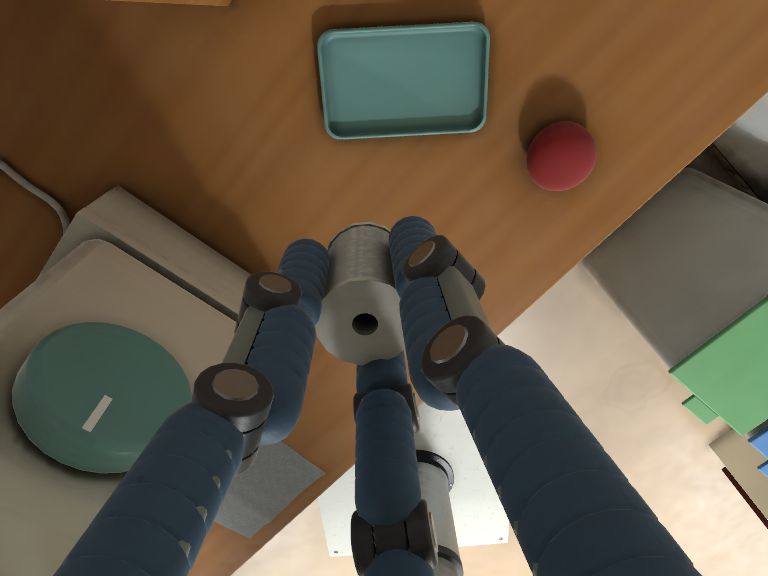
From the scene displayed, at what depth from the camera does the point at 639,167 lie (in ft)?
1.469

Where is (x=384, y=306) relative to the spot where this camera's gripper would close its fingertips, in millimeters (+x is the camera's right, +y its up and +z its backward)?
(6, -4, 19)

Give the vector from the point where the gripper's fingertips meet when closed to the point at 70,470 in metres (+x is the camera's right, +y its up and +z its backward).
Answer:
(-0.143, -0.085, -0.076)

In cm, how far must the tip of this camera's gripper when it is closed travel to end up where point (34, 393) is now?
17.2

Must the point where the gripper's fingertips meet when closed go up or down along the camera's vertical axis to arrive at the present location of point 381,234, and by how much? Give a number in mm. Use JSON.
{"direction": "up", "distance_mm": 20}

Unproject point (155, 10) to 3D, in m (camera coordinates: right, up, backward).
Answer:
(-0.169, 0.206, -0.381)

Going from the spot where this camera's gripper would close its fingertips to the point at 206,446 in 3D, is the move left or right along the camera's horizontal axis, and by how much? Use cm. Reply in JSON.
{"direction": "left", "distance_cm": 2.4}

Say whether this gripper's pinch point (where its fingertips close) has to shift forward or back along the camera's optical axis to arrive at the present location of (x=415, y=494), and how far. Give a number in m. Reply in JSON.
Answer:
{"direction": "back", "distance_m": 0.049}

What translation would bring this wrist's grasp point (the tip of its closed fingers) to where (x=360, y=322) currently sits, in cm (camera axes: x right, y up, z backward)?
(-0.1, -0.9, 0.8)

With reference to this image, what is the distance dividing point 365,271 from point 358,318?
0.057 ft

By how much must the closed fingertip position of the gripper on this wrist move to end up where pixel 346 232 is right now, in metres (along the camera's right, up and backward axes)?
(-0.007, 0.021, -0.015)

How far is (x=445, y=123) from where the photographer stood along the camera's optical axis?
1.383ft

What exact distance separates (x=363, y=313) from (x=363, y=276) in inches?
0.79

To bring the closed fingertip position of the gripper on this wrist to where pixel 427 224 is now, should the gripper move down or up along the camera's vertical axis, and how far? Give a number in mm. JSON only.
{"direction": "up", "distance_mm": 22}

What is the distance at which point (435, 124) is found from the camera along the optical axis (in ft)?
1.383

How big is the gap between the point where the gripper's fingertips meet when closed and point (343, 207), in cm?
30.1

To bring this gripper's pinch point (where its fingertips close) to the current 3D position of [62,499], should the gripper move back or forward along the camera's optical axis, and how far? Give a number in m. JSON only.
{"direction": "forward", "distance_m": 0.067}

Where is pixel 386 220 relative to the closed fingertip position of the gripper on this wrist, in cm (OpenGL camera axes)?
(0.8, 6.2, -29.7)

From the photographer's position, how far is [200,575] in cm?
69.7

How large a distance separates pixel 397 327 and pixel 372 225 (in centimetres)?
4.6
